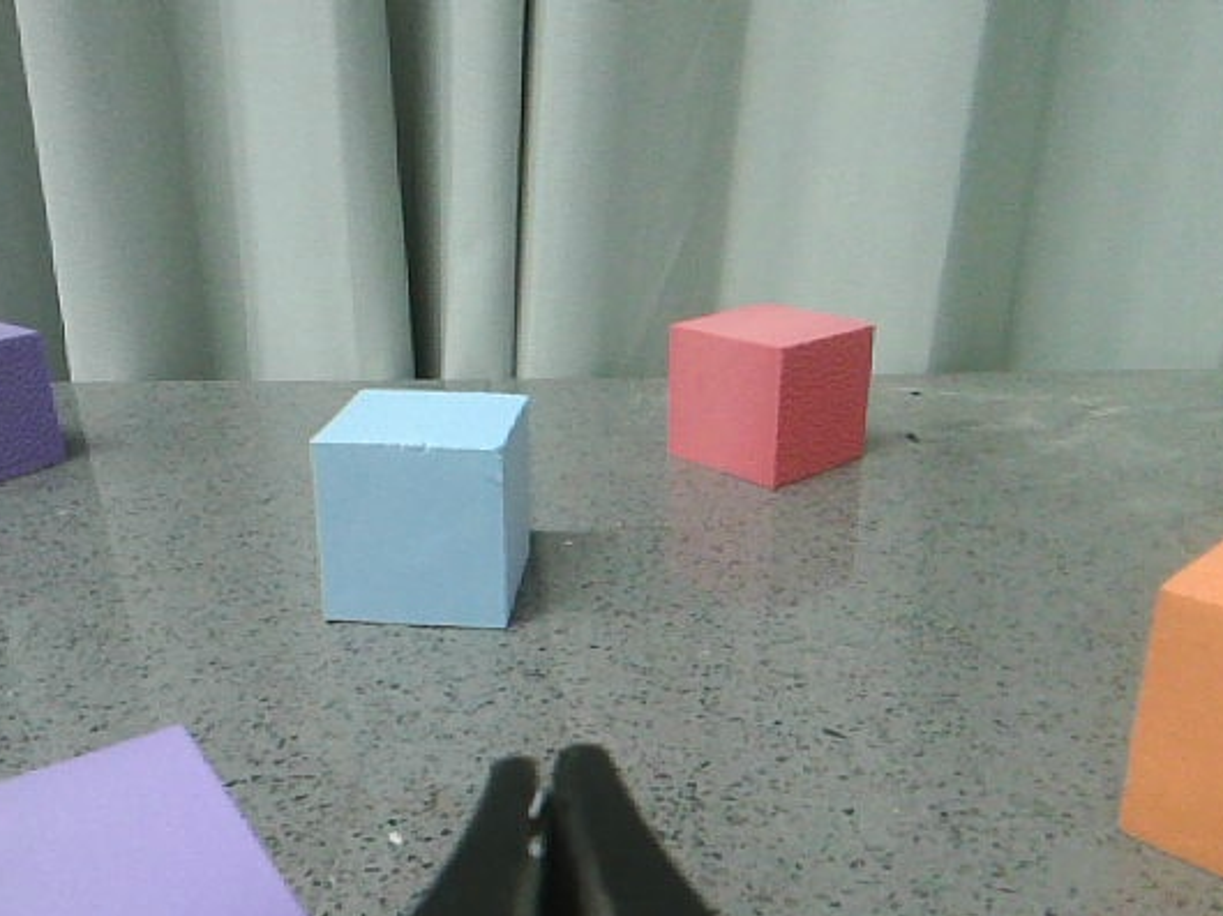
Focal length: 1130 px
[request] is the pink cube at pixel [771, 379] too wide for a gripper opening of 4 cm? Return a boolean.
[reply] True
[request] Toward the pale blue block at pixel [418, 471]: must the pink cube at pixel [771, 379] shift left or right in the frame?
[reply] Left
